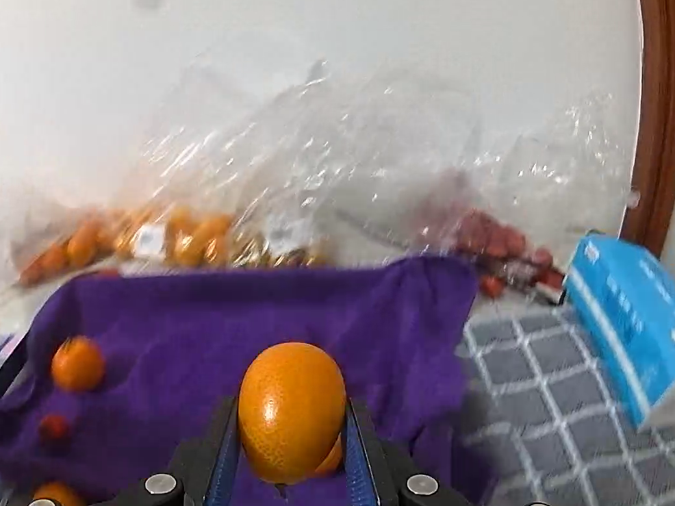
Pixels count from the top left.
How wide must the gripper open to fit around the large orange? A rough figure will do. Roughly 3 cm.
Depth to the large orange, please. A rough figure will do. Roughly 10 cm.
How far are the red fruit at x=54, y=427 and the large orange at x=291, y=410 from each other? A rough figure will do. Roughly 22 cm.
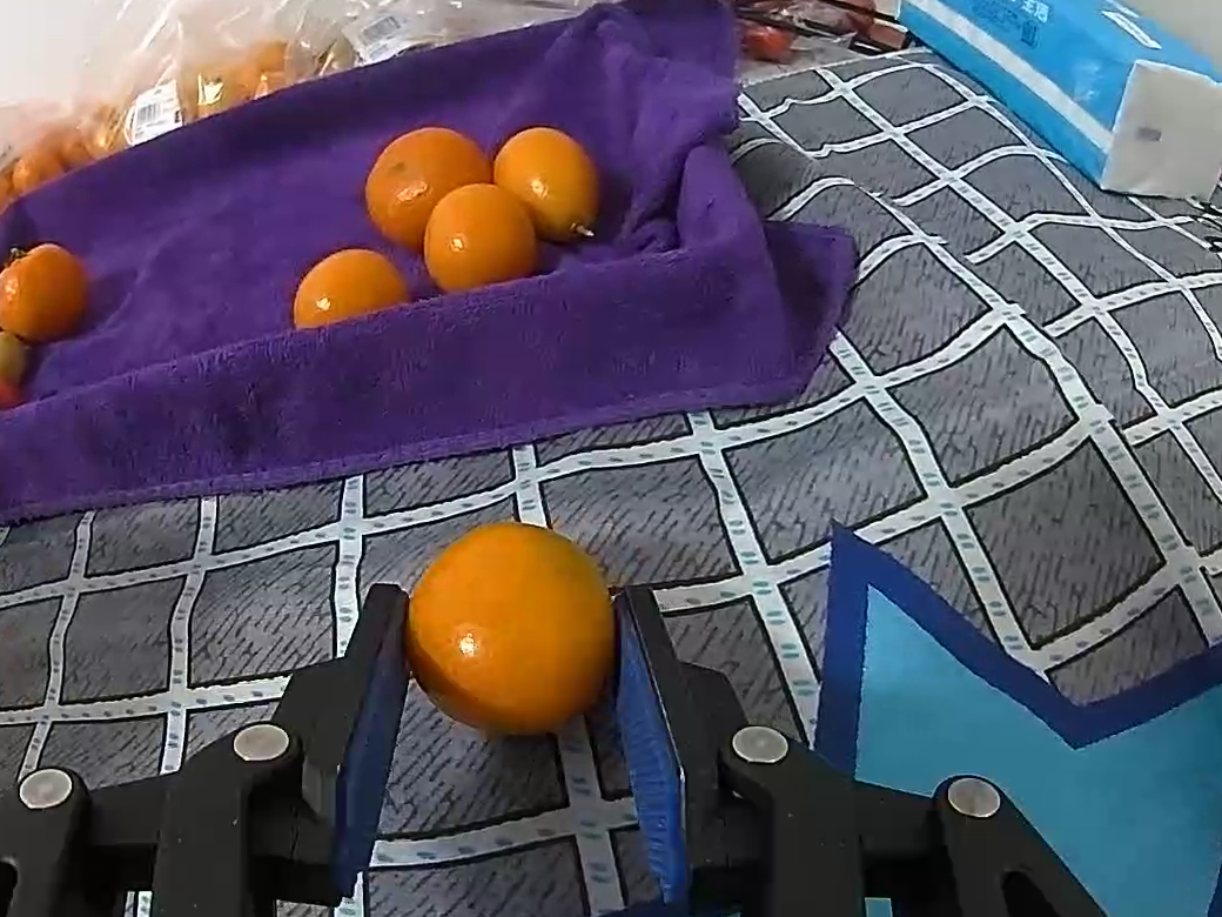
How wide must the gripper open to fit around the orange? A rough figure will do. Roughly 3 cm.
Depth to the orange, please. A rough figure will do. Roughly 10 cm.
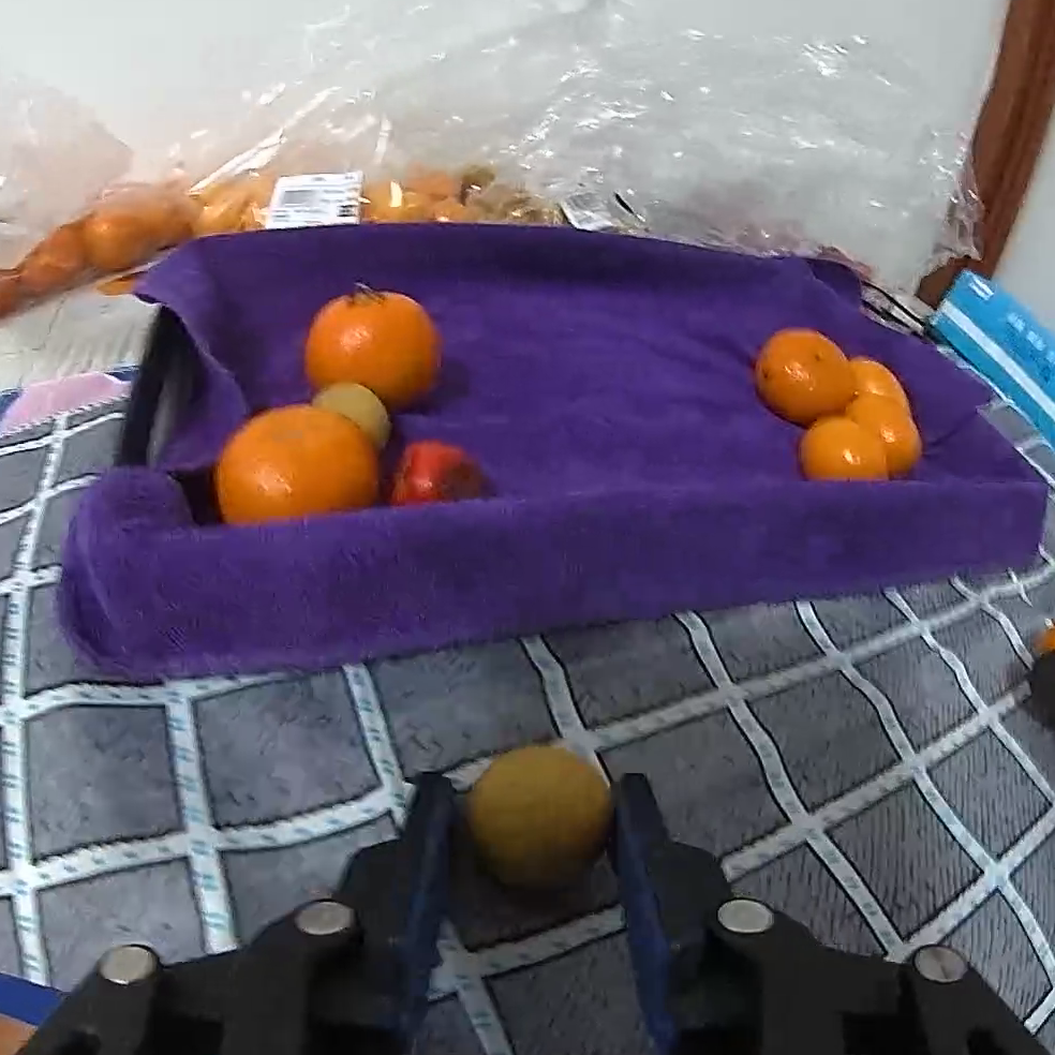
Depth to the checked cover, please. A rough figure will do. Roughly 15 cm.
